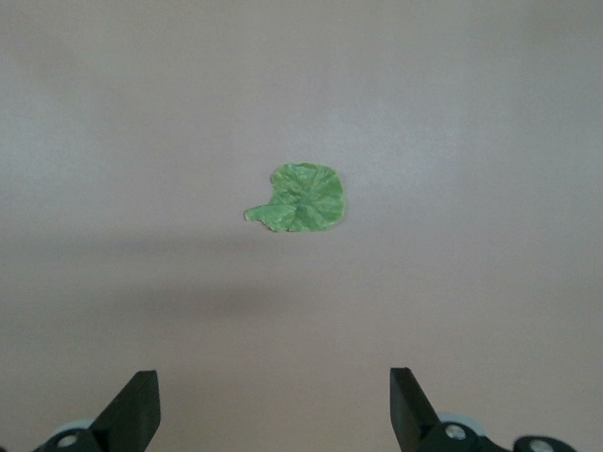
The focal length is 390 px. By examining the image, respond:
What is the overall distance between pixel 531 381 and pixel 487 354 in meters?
0.085

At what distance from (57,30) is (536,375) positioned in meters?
0.891

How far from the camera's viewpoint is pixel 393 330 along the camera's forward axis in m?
0.603

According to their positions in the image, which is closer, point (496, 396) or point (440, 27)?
point (440, 27)

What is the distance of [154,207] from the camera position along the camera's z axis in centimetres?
58.6

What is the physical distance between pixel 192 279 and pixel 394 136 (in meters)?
0.371

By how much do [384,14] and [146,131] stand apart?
385mm

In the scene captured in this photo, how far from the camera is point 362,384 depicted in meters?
0.610

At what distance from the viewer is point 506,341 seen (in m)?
0.605

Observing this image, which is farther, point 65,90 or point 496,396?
point 496,396

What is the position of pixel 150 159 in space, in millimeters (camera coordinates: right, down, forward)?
(-224, -98, 581)

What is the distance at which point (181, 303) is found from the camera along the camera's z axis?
598 mm

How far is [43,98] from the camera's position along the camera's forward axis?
572 mm

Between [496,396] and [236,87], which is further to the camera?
[496,396]

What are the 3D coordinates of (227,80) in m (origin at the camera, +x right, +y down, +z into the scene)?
(-0.108, -0.212, 0.572)

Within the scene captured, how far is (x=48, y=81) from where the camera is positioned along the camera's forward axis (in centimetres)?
57.1

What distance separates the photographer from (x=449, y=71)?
0.572 meters

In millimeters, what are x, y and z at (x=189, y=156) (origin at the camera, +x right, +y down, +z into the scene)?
(-166, -103, 580)

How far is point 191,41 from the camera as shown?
56.7cm

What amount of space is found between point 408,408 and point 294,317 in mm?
490

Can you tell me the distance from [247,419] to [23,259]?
16.69 inches
